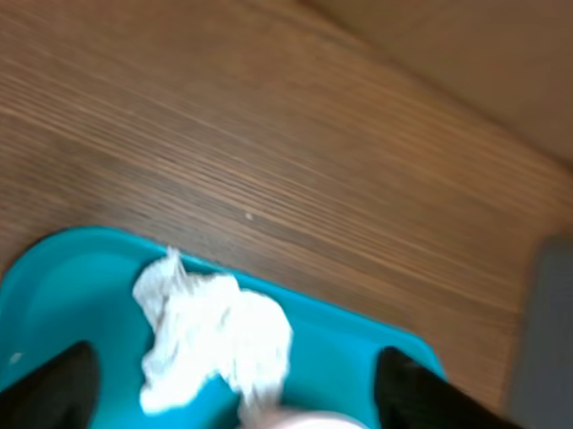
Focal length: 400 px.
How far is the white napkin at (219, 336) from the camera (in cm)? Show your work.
Real size ≈ 8.6 cm
Endpoints: (153, 330), (290, 344)
Size in the image = √((290 - 153)² + (344 - 330)²) = 138 px
Distance = focal length × real size / size in the image = 400 × 8.6 / 138 = 24.9 cm
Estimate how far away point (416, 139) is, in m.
0.323
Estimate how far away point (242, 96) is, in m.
0.272
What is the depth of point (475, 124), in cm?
34.5
